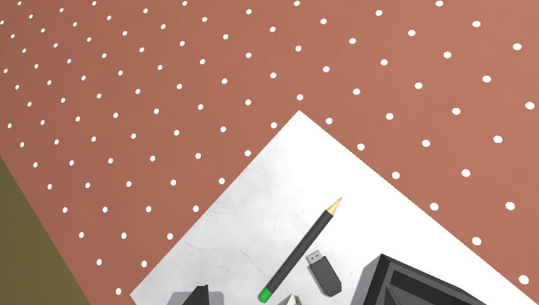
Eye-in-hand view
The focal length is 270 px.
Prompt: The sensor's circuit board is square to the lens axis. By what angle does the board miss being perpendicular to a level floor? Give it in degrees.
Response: 73

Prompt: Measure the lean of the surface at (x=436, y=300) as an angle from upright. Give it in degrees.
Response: 90

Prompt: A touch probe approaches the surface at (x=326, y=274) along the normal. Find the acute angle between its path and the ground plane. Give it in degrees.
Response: 90

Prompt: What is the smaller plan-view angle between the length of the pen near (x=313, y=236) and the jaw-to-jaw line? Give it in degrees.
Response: 50

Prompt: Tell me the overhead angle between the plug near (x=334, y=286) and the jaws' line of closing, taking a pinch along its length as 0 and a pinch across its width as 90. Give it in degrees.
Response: 60

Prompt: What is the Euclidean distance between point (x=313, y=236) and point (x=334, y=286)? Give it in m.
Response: 0.05

